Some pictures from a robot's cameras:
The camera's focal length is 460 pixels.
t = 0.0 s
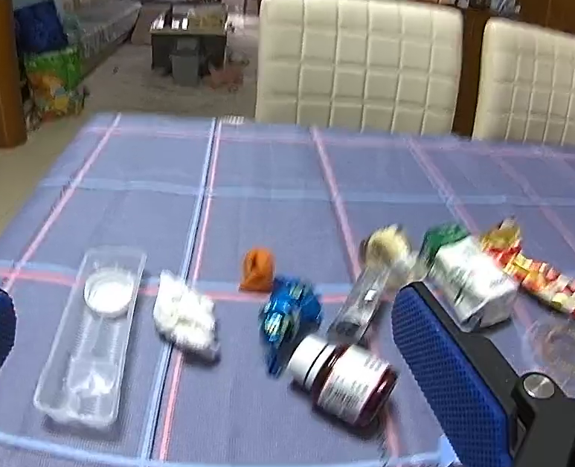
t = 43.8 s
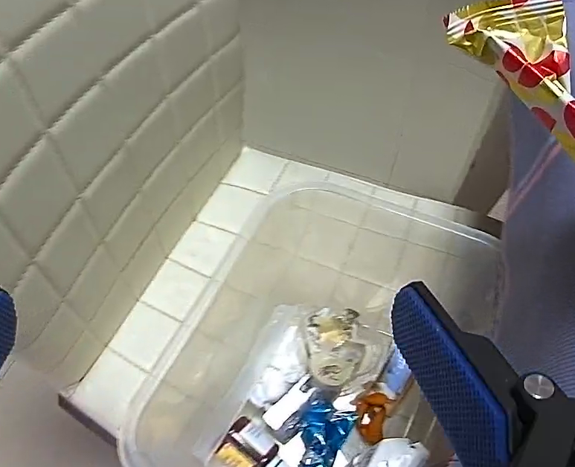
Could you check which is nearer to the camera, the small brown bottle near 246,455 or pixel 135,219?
small brown bottle near 246,455

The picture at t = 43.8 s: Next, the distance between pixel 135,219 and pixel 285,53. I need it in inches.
49.6

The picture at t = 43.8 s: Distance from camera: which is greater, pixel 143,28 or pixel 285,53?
pixel 285,53

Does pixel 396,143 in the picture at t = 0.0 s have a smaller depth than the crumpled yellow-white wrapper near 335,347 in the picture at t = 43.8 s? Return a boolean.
False

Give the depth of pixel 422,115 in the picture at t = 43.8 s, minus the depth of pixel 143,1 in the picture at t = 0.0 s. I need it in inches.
-128.4

